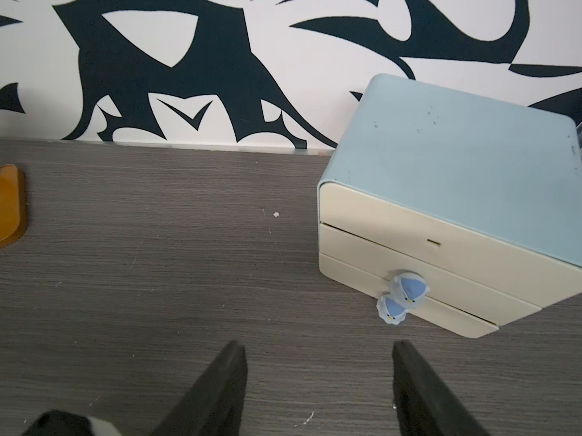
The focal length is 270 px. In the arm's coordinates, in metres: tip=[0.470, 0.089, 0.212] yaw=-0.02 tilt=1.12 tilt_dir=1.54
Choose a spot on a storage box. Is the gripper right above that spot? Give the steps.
Storage box: pixel (452, 196)
Where the gripper would land: (323, 394)
Offset right in the image ≈ 0.082 m
Offset up in the image ≈ 0.091 m
Image right, in the arm's axes = (cos(yaw), sin(yaw)) = (cos(-0.02), sin(-0.02)) = (1.000, -0.020)
Image up, in the arm's axes = (-sin(yaw), cos(yaw)) = (0.020, 1.000)
Move = offset right · image right + offset up · image up = 0.082 · (1.000, -0.020) + 0.091 · (0.020, 1.000) = (0.084, 0.089) m
Goal = tip + move = (0.470, 0.089) + (0.084, 0.089) = (0.554, 0.178) m
Distance to move = √(0.084² + 0.089²) = 0.122 m
Lined up (within 0.02 m)? 0.122 ≥ 0.02, so no
